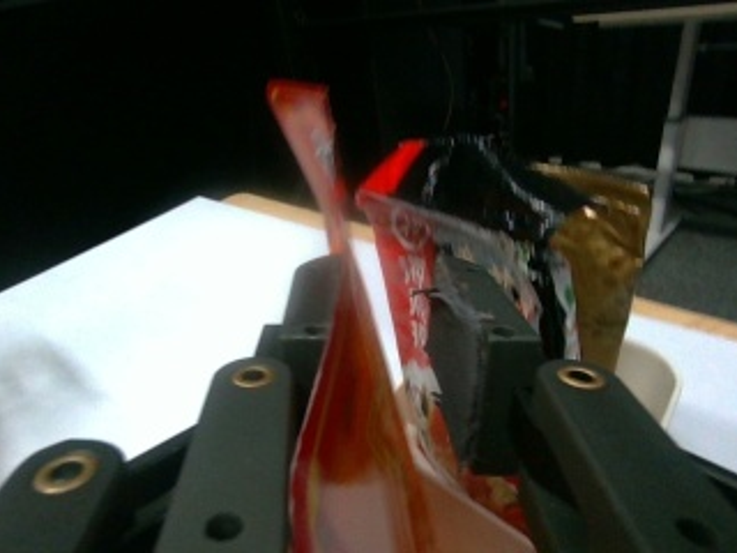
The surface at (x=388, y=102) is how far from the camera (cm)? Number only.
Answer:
165.8
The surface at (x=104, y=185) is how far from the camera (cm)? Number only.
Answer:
127.0
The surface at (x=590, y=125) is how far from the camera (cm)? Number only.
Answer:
211.2
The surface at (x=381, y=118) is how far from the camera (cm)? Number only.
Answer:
169.2
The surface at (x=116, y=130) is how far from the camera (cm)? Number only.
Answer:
126.3
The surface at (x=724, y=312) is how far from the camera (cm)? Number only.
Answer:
136.2
